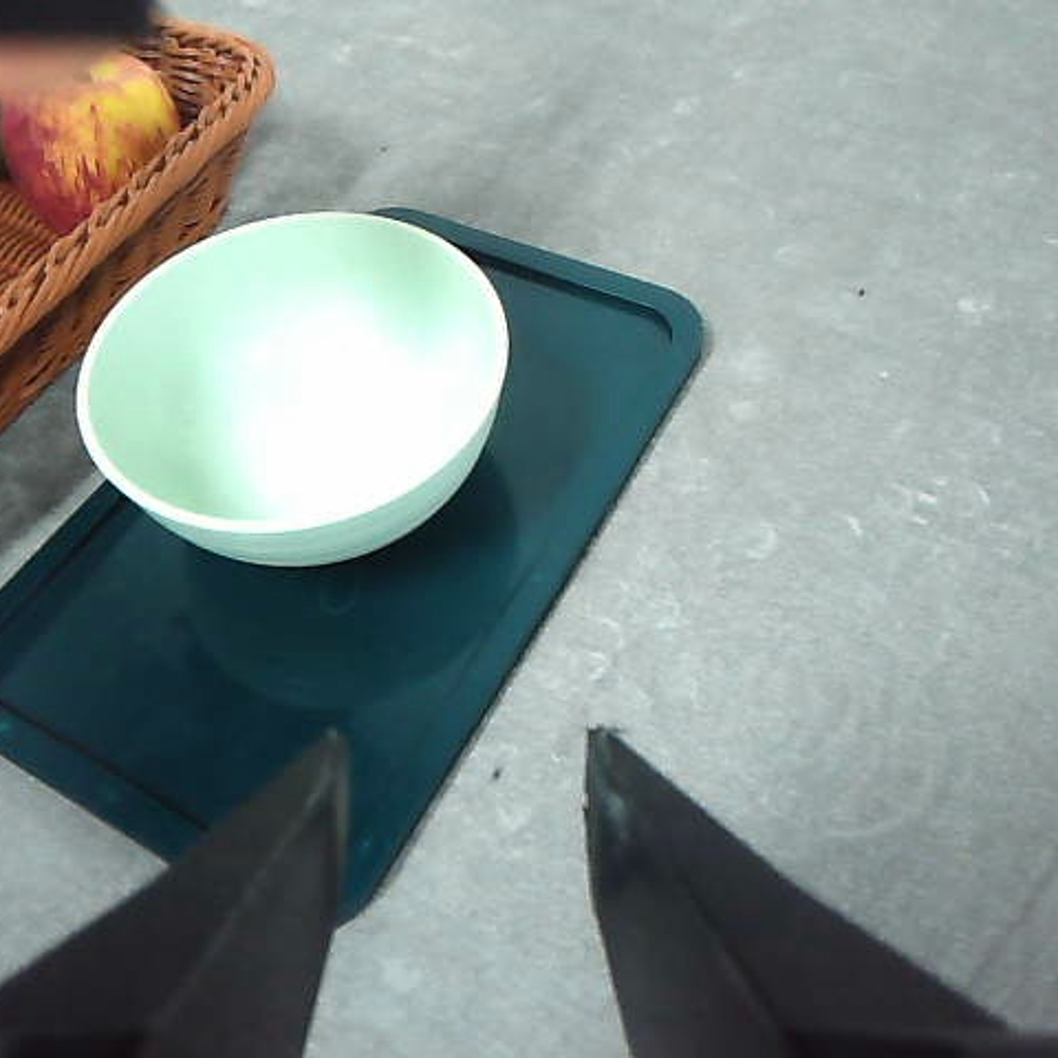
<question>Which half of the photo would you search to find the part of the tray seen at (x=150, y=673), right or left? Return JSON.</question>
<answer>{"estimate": "left"}</answer>
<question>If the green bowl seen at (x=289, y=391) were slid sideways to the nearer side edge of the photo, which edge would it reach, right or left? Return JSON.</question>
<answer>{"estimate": "left"}</answer>
